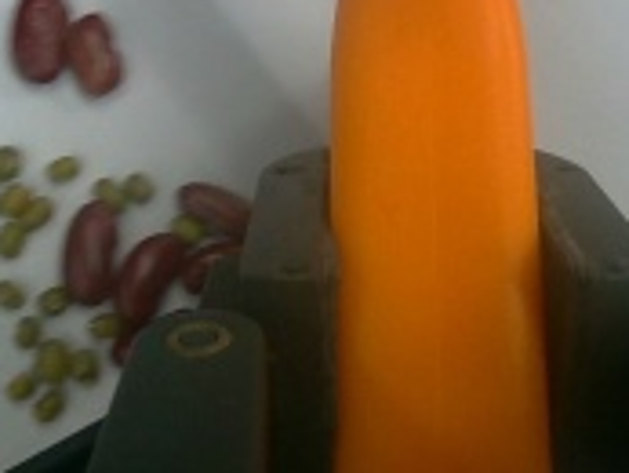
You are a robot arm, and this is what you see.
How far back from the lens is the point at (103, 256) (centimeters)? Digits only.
12.8
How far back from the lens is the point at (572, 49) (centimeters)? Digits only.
15.8
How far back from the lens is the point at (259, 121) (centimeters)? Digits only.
14.0
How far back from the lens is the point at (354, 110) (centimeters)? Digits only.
7.3
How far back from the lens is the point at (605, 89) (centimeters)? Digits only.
15.9
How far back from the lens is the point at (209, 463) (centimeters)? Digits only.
5.5
